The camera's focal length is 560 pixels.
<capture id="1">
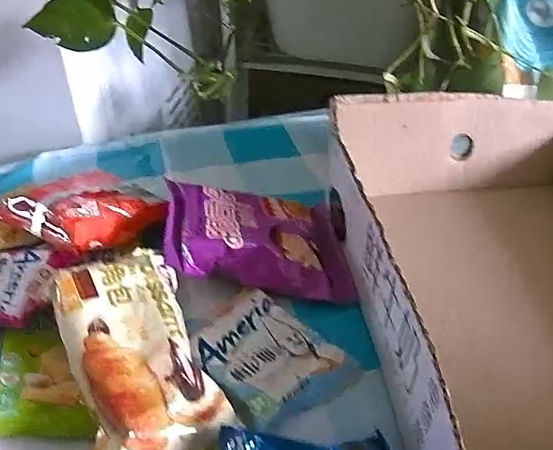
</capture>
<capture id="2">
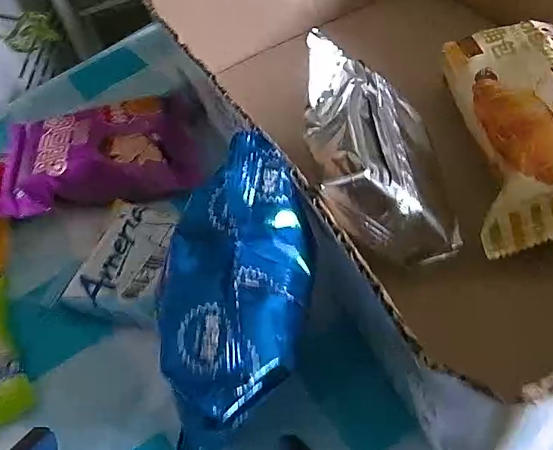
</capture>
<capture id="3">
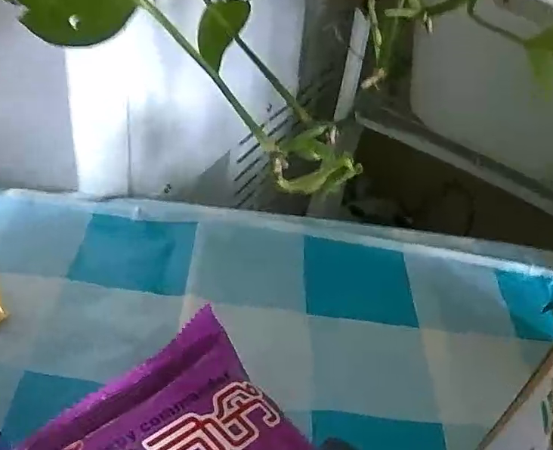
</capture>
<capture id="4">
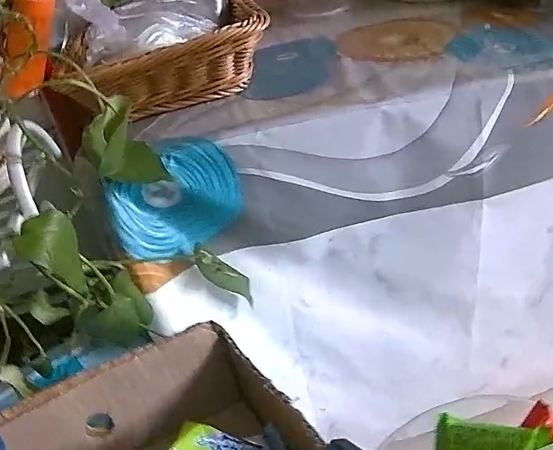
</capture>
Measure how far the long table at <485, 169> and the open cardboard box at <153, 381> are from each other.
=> The real-world distance between the long table at <485, 169> and the open cardboard box at <153, 381> is approximately 31.3 centimetres.
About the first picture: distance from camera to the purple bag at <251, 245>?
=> The z-distance from the camera to the purple bag at <251, 245> is 30.6 centimetres.
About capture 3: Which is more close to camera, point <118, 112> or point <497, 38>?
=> In the depth comparison of point <118, 112> and point <497, 38>, the closer one is point <118, 112>.
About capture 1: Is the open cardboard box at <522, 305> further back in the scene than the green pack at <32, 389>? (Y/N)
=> Y
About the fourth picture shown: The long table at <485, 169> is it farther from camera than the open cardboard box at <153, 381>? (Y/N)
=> Y
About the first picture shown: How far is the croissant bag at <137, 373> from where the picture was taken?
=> From the lens, the croissant bag at <137, 373> is about 22.5 centimetres away.
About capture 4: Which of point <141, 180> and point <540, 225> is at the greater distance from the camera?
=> Comparing point <540, 225> and point <141, 180>, the more distant object is point <540, 225>.
